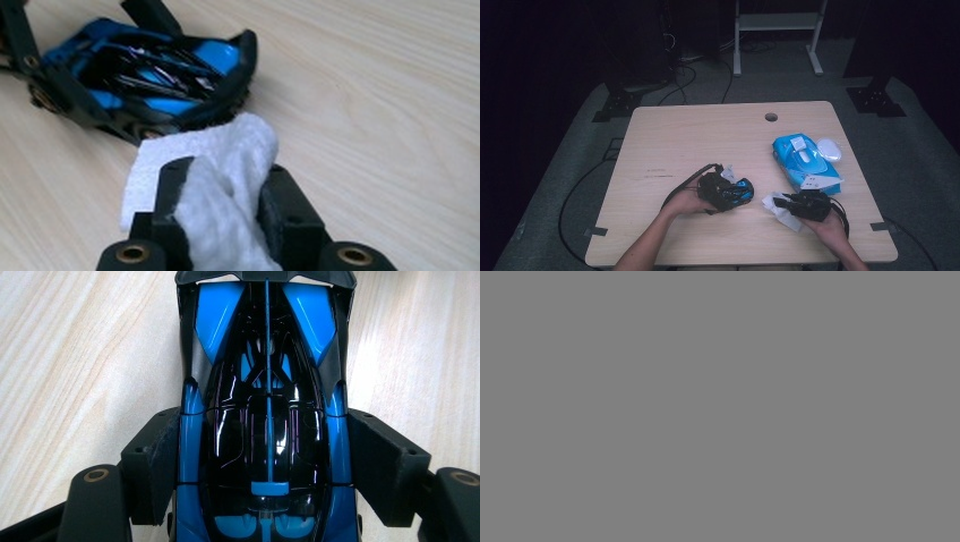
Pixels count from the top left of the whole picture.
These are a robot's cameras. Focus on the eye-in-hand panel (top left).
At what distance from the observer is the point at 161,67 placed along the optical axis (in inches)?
7.99

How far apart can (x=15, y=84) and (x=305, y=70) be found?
0.630 ft

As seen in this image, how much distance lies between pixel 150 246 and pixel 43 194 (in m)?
0.149

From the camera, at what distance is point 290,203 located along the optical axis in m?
0.085

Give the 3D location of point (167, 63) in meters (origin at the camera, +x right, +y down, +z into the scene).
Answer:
(-0.038, -0.036, 0.203)

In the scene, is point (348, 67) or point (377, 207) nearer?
point (377, 207)

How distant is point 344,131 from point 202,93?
69 mm

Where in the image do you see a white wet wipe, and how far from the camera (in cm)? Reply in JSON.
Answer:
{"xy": [224, 216], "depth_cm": 7.8}

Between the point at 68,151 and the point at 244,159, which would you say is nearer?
the point at 244,159

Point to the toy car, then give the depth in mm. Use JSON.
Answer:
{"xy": [159, 78], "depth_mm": 200}

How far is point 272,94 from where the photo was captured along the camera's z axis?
0.222m

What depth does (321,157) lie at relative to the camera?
18.9cm

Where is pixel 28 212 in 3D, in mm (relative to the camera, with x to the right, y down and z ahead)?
(-105, 38, 185)

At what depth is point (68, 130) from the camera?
0.728 feet

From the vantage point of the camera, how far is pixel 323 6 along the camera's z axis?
27.3 centimetres

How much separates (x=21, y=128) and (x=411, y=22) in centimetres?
23.6

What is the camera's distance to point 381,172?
181 mm

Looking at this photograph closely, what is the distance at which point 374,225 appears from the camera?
0.538ft

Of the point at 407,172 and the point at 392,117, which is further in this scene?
the point at 392,117
